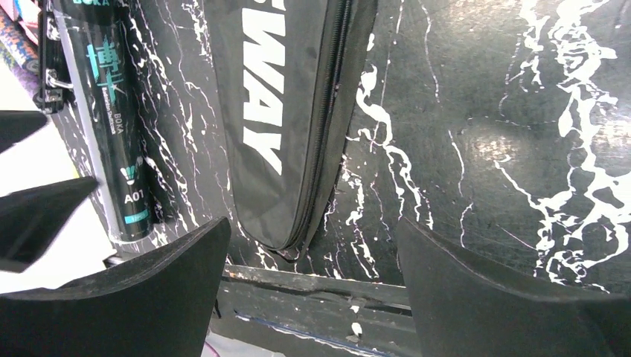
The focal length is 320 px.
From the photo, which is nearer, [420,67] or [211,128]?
[420,67]

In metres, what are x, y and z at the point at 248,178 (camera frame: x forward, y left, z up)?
(0.366, 0.076, 0.004)

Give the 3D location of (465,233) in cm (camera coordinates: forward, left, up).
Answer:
(26.4, -12.3, -4.2)

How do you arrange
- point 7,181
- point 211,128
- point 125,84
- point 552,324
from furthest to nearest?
point 7,181
point 125,84
point 211,128
point 552,324

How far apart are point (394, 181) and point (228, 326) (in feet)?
1.42

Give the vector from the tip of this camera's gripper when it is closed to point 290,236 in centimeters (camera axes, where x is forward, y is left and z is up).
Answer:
(20.1, 2.6, -4.0)

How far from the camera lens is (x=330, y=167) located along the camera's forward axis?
0.31 m

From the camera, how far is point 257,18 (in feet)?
0.96

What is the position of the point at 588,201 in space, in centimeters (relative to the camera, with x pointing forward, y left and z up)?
(20.9, -18.0, -1.3)

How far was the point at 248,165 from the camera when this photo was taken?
1.180 ft

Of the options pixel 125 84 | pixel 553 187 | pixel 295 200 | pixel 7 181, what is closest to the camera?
pixel 553 187

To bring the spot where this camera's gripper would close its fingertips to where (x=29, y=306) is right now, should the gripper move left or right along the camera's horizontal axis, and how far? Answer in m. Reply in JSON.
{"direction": "left", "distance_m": 0.040}

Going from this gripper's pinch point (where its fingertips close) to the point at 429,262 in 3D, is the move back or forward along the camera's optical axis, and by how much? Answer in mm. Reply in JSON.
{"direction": "back", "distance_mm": 42}

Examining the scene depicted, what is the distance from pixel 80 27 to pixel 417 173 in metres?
0.41

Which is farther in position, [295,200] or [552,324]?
[295,200]

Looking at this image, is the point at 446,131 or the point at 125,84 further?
the point at 125,84

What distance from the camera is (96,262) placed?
76.4 centimetres

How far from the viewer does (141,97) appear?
0.45 meters

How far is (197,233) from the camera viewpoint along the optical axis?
0.12m

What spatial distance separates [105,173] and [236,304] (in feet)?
0.93

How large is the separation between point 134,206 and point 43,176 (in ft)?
1.22

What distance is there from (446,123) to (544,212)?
93 mm

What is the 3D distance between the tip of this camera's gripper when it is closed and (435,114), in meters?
0.15

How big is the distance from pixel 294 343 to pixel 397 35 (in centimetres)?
41.9

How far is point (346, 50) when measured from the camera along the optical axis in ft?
0.87

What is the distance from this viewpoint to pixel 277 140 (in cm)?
33.1

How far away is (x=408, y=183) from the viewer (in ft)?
0.91
